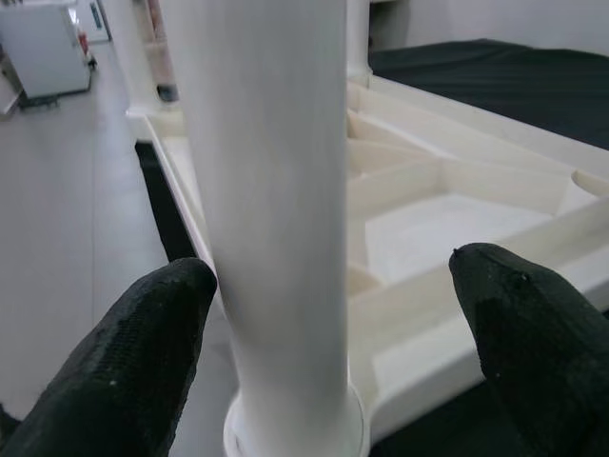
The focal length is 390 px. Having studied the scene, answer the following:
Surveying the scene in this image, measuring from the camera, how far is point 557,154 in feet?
0.997

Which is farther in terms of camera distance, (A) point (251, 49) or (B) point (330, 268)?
(B) point (330, 268)

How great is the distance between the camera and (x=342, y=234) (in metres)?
0.092

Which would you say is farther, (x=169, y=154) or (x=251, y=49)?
(x=169, y=154)

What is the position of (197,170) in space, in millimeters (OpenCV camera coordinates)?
(-23, -13, 83)

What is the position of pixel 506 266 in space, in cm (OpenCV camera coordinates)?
(4.1, 0.8, 7.8)

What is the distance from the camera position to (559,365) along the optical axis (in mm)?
63

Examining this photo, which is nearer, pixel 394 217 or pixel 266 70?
pixel 266 70

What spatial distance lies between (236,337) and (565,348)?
0.073 metres

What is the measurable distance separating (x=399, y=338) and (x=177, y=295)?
110 millimetres

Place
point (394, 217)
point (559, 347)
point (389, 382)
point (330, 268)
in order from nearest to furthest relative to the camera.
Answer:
point (559, 347)
point (330, 268)
point (389, 382)
point (394, 217)

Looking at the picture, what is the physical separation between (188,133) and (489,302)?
0.233ft

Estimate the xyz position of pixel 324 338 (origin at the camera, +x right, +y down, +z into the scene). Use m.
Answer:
(0.005, 0.028, 0.099)

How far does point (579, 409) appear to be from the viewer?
59mm

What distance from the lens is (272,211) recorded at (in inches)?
3.21

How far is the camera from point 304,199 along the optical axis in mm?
84

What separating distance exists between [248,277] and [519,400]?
5.8 cm

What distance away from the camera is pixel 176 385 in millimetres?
72

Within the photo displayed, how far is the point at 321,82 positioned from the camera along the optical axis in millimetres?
73

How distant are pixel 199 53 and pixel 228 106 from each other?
0.010 m

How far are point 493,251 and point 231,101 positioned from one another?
6.6 cm

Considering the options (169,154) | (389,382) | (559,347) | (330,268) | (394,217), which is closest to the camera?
(559,347)

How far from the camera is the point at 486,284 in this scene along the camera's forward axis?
0.262 feet
